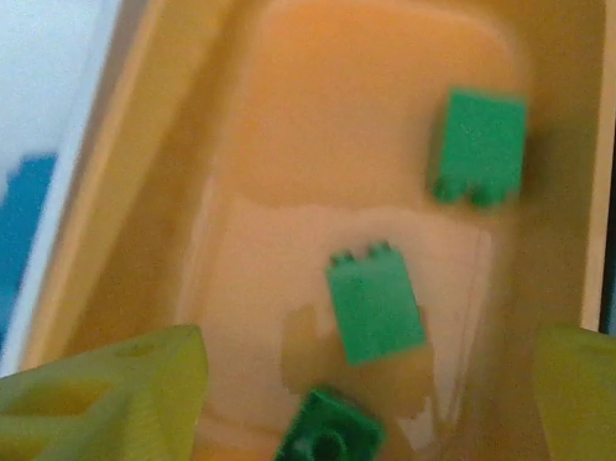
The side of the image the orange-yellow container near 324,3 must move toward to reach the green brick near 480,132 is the right.
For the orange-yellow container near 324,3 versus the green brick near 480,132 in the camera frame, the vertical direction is up.
